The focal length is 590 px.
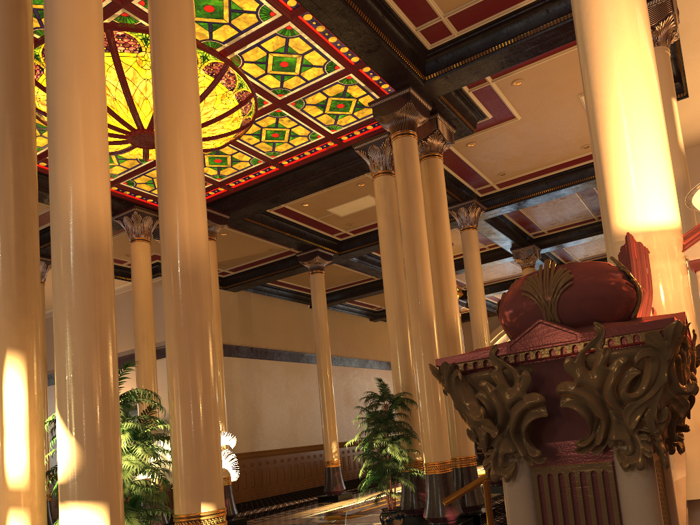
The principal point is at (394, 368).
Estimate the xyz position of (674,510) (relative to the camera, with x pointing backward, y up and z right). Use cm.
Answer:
(-127, -30, 60)

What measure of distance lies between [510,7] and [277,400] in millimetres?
13012

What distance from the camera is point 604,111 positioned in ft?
9.44

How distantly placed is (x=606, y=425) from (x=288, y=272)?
15.2 metres

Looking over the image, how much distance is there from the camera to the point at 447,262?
8.63 m

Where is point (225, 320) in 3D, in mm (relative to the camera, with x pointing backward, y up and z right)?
(-16553, 1341, -4778)

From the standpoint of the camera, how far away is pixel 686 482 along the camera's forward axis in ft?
8.56

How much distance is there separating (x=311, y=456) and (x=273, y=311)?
474 centimetres

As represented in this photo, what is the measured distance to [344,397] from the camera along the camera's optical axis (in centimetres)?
2100

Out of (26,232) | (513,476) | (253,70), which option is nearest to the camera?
(513,476)

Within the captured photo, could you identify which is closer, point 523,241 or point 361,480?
point 523,241

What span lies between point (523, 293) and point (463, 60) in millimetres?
7457

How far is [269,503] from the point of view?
1490 cm

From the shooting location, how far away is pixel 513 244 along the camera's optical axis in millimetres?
15376

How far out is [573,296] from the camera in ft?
3.79

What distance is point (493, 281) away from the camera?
20.4m

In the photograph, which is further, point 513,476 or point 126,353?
point 126,353

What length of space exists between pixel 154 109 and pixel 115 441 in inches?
103

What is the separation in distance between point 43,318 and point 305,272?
6.73m

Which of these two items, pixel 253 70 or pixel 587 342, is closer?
pixel 587 342

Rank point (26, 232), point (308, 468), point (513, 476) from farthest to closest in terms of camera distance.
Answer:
point (308, 468), point (26, 232), point (513, 476)

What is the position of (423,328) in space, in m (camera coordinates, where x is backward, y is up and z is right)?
(-7.78, 0.52, 0.34)

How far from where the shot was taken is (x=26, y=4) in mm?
4416
